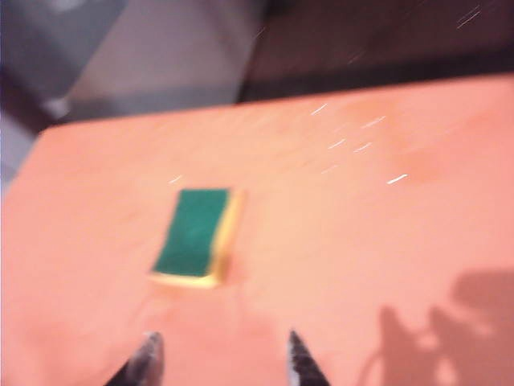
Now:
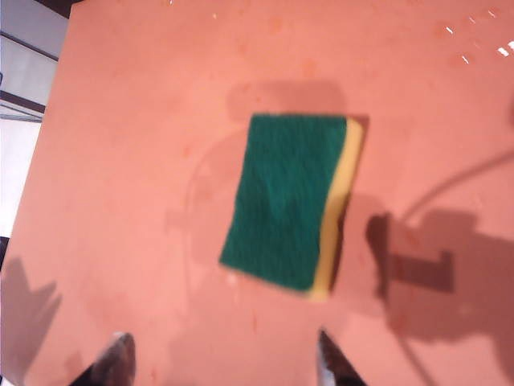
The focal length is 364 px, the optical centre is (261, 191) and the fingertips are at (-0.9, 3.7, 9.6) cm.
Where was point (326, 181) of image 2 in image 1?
[221, 221]
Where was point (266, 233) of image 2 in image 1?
[182, 252]
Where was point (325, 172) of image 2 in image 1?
[220, 218]
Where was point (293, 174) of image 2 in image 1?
[201, 219]
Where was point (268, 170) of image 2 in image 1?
[186, 219]
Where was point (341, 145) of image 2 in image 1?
[231, 203]
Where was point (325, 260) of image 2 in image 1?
[219, 264]
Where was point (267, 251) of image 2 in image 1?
[182, 262]
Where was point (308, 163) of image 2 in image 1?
[211, 214]
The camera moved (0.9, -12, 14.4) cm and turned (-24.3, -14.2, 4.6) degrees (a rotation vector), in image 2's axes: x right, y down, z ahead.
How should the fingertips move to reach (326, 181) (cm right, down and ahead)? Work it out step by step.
In image 1: (221, 221)
Lens distortion: small
Corrected for the turn = (221, 221) rotated by (24.3, 14.2, -4.6) degrees = (309, 60)
Parallax in y = 60 - 181 = -121 px
Pixels from centre = 60 - 191 = -131 px
Depth = (focal length * move down - pixels from centre * move ahead) / parallax = (364 * (-12) - (-131) * 14.4) / (-121) = (-4368 - (-1886.4)) / (-121) = -2481.6 / (-121) = 20.5 cm
Right of the camera = (x - centre x) * depth / focal length = (326 - 261) * 20.5 / 364 = 3.7 cm
Down from the camera = (y - centre y) * depth / focal length = (181 - 191) * 20.5 / 364 = -0.6 cm
Offset = (right, down, depth) - fingertips = (3.7, -0.6, 20.5) - (-0.9, 3.7, 9.6) = (4.6, -4.3, 10.9) cm
Would closing now pinch that exact spot? no
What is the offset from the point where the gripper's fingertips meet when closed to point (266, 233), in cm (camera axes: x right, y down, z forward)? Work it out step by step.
In image 1: (182, 252)
Lens distortion: small
Corrected for the turn = (182, 252) rotated by (24.3, 14.2, -4.6) degrees = (273, 97)
Parallax in y = 97 - 233 = -136 px
Pixels from centre = 97 - 191 = -94 px
Depth = (focal length * move down - pixels from centre * move ahead) / parallax = (364 * (-12) - (-94) * 14.4) / (-136) = (-4368 - (-1353.6)) / (-136) = -3014.4 / (-136) = 22.2 cm
Right of the camera = (x - centre x) * depth / focal length = (266 - 261) * 22.2 / 364 = 0.3 cm
Down from the camera = (y - centre y) * depth / focal length = (233 - 191) * 22.2 / 364 = 2.6 cm
Offset = (right, down, depth) - fingertips = (0.3, 2.6, 22.2) - (-0.9, 3.7, 9.6) = (1.2, -1.1, 12.6) cm
Would closing now pinch that exact spot? no
